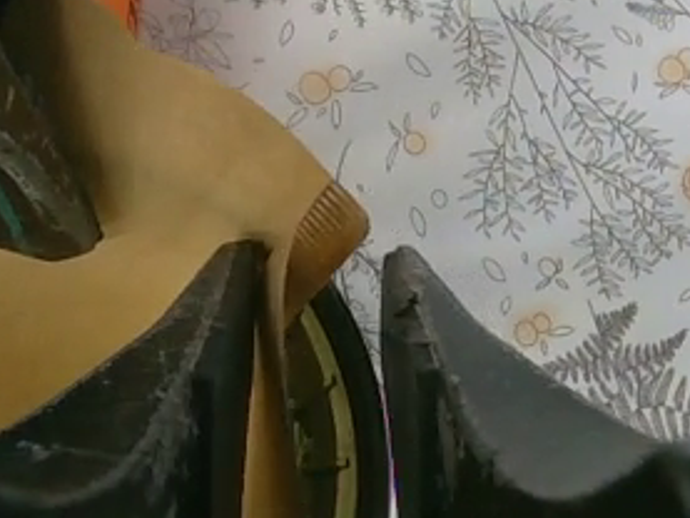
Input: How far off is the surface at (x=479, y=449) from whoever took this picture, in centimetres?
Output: approx. 7.7 centimetres
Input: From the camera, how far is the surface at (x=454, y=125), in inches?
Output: approx. 14.0 inches
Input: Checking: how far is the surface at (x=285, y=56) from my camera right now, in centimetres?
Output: approx. 36.2 centimetres
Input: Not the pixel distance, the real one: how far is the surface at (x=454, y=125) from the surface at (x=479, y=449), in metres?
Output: approx. 0.287 metres
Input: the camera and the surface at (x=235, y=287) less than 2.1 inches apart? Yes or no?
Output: no
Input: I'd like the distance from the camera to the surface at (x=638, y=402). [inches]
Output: approx. 13.6 inches
